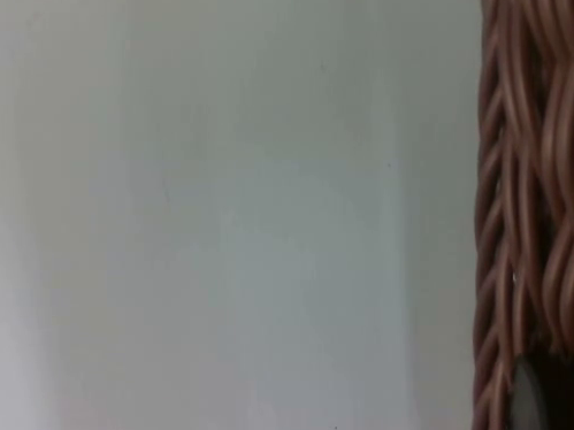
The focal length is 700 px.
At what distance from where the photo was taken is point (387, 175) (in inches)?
8.74

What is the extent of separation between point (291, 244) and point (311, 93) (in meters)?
0.046

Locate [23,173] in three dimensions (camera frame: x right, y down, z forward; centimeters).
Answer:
(-6.7, -1.1, 18.3)

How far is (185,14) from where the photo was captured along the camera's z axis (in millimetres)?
191

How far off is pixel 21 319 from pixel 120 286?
2.6cm

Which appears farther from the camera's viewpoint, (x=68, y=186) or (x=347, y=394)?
(x=347, y=394)

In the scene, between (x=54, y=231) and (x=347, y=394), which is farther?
(x=347, y=394)

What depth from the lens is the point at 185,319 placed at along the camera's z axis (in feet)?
0.680

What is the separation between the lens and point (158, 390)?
20.8 centimetres

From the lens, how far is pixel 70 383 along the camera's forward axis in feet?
0.650

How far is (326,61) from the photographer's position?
8.15 inches

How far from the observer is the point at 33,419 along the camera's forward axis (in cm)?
19.8

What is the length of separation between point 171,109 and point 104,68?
0.81 inches

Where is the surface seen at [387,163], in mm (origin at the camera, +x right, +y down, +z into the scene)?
(32, -16, 221)

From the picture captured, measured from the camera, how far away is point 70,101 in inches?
7.23

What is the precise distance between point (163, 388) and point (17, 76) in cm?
9.5

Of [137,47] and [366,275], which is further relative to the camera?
[366,275]

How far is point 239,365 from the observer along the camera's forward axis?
21.7 cm

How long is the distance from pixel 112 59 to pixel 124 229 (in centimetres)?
4.5

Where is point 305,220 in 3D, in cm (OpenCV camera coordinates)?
(0.6, 0.2, 21.6)

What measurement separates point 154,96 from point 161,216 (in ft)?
0.109
